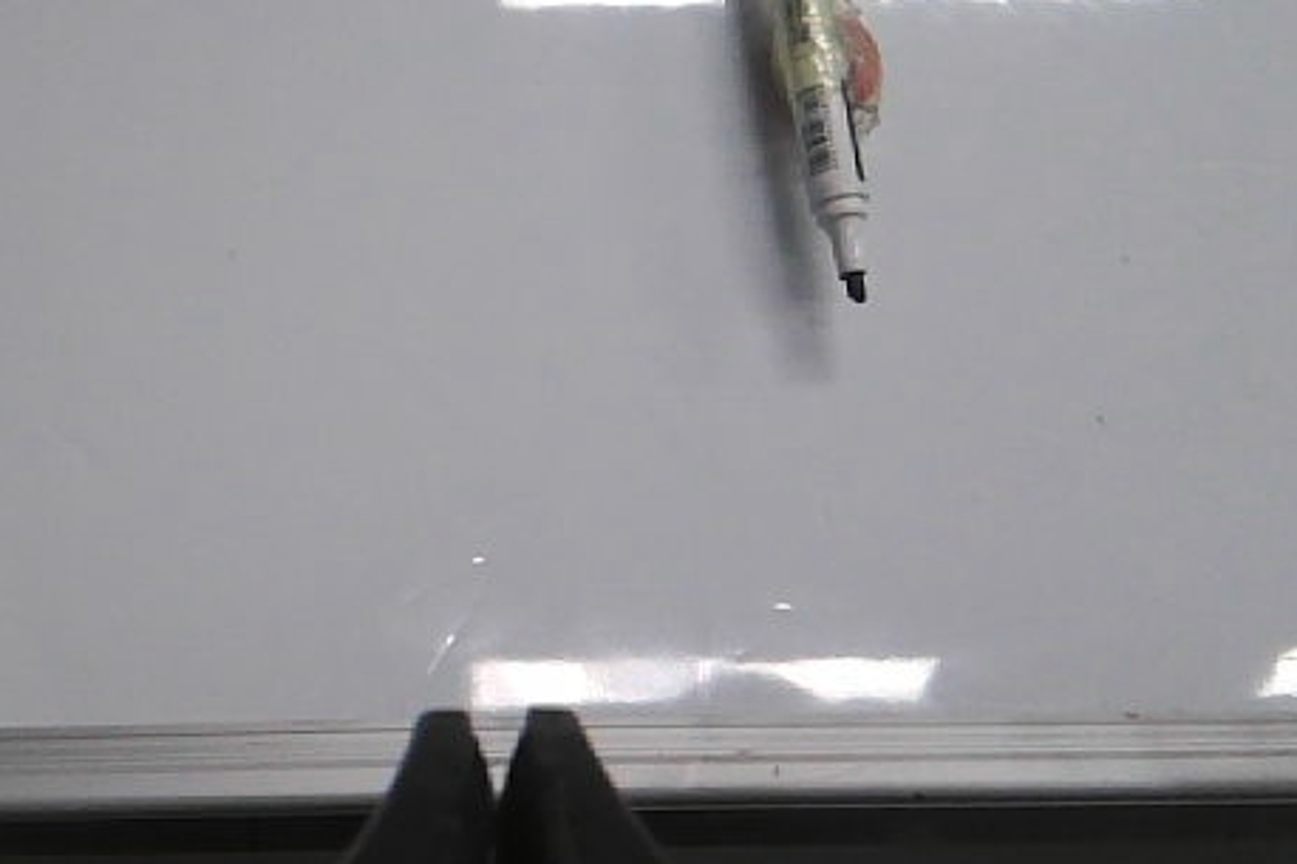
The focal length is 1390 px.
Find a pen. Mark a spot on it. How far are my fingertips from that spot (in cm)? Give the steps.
Where the fingertips would meet: at (492, 810), depth ≈ 11.6 cm
Pen: at (808, 4), depth ≈ 36.3 cm
Ahead = object depth − fingertip depth = 36.3 − 11.6 = 24.7 cm
Right of the fingertips ≈ 8.1 cm
Down from the fingertips ≈ -13.9 cm
Distance = √(ahead² + right² + down²) = √(24.7² + 8.1² + (-13.9)²) = 29.5 cm
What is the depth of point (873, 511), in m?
0.352
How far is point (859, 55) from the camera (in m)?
0.368
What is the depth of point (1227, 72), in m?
0.392
